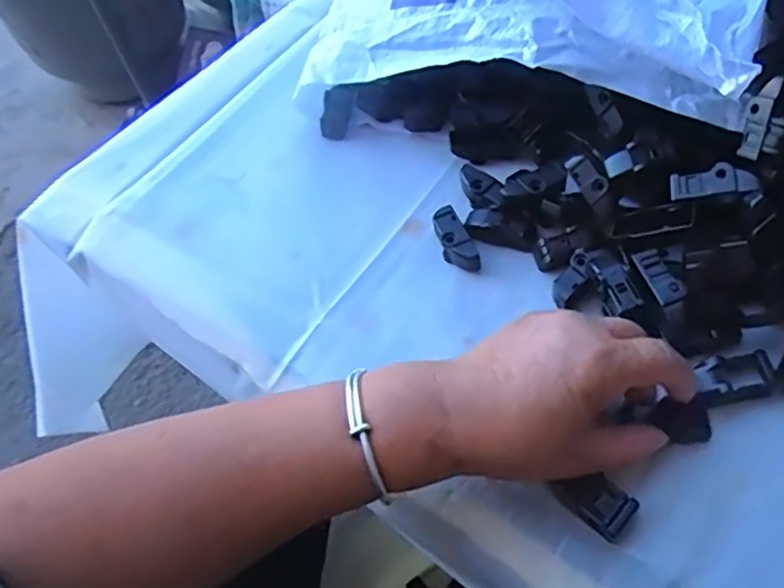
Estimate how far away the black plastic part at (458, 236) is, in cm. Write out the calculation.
Edge pixels: (445, 205), (469, 272)
True size ≈ 4.6 cm
Apparent size = √((469 - 445)² + (272 - 205)²) = 71 px
Focal length ≈ 660 px
Depth = focal length × true size / apparent size = 660 × 4.6 / 71 = 42.8 cm
